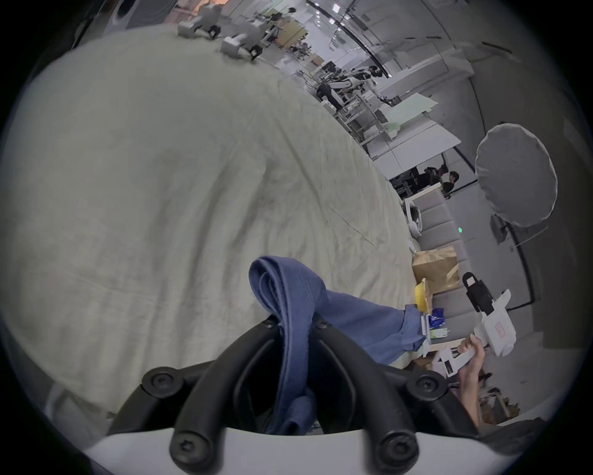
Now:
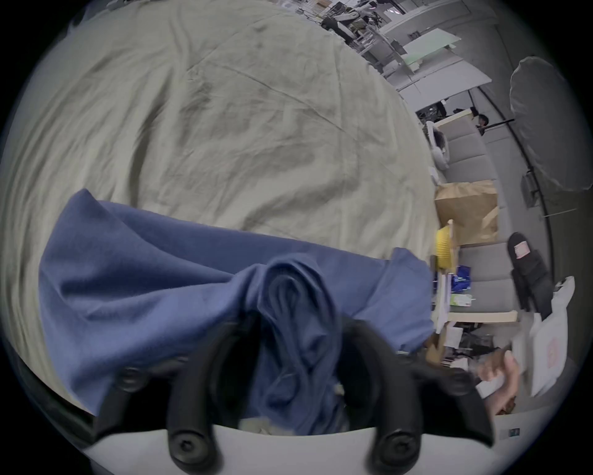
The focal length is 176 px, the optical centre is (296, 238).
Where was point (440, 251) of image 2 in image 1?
[418, 300]
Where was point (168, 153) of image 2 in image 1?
[336, 274]
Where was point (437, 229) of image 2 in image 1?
[414, 286]
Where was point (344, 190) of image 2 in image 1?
[375, 280]
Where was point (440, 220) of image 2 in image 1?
[417, 279]
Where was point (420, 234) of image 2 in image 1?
[405, 292]
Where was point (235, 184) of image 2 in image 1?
[353, 286]
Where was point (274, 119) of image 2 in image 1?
[355, 251]
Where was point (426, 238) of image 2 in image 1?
[408, 294]
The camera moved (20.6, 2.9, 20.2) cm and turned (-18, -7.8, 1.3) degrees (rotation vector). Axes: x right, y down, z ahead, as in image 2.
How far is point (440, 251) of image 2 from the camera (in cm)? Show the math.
In image 1: (418, 300)
Lens distortion: too large to triangulate
Estimated depth ≈ 43.4 cm
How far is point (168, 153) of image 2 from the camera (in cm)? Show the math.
In image 1: (336, 274)
Lens distortion: too large to triangulate
Estimated depth ≈ 9.6 cm
